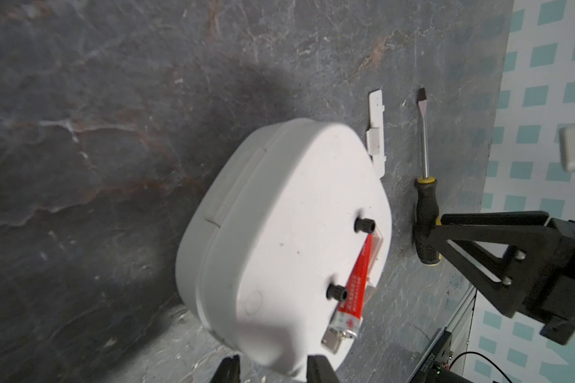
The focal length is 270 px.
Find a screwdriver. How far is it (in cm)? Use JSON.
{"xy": [428, 211], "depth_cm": 25.3}
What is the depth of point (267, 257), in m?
0.083
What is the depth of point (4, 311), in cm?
7.1
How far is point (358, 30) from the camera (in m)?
0.158
